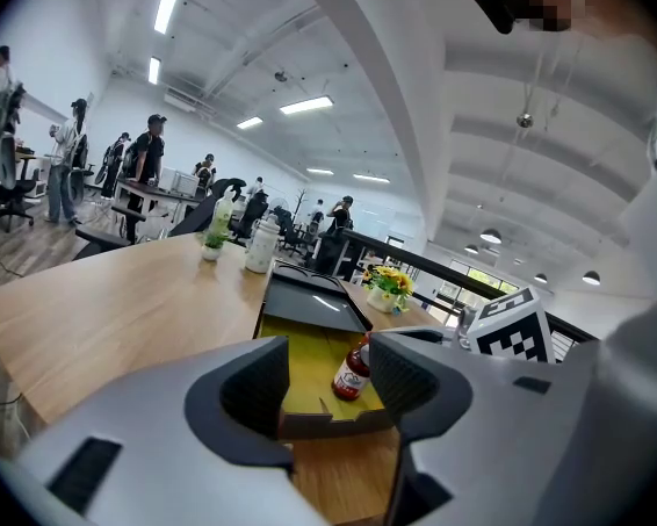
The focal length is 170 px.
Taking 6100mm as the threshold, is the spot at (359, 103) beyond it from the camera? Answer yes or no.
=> No.
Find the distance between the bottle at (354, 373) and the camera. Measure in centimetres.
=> That's 20.3cm.
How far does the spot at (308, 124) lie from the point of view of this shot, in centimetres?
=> Depth: 381.1cm.
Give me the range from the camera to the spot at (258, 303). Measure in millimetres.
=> Estimated at 381mm.
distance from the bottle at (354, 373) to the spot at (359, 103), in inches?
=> 154.6in
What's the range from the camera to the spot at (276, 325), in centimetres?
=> 31.3cm or so.
